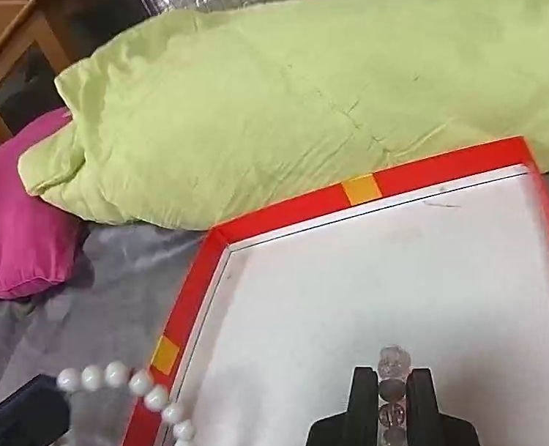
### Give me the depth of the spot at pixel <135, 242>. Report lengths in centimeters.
53.9

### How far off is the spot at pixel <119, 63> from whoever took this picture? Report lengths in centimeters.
50.4

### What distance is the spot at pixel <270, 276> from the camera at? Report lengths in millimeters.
338

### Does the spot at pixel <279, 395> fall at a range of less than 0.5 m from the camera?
Yep

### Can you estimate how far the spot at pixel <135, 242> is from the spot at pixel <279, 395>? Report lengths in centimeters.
34.9

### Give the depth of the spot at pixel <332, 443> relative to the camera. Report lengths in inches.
3.4

